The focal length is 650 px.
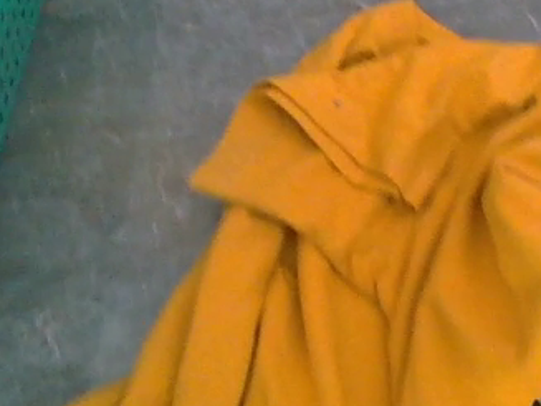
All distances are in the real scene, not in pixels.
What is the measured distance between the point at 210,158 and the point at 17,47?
0.389 ft

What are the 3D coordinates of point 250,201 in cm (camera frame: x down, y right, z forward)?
(-0.1, -0.8, 30.6)

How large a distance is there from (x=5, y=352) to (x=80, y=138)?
11.3cm

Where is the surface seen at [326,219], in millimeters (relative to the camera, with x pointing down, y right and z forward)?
(8, 27, 308)

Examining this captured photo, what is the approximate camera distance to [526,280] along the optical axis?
25.4 cm

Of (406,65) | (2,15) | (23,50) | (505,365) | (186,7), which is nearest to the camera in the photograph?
(505,365)

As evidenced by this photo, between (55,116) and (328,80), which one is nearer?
(328,80)

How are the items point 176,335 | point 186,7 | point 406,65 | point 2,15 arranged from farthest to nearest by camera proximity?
1. point 186,7
2. point 406,65
3. point 2,15
4. point 176,335

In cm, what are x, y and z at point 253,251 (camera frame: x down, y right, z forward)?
(2.2, -0.7, 30.3)

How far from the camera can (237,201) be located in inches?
12.02

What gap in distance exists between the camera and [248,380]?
285 millimetres

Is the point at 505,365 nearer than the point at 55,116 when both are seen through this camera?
Yes

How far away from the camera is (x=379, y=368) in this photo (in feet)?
0.957

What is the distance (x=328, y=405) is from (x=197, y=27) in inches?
8.81

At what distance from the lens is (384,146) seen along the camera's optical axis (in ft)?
1.031

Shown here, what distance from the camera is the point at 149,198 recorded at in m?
0.342

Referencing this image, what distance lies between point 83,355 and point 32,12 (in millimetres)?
186

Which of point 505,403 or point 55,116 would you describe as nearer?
point 505,403

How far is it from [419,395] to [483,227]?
7.8 cm

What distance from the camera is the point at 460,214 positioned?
28.9 cm

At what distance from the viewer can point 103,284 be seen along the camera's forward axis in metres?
0.327

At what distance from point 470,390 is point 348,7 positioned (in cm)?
23.1

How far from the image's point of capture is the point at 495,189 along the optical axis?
0.866ft
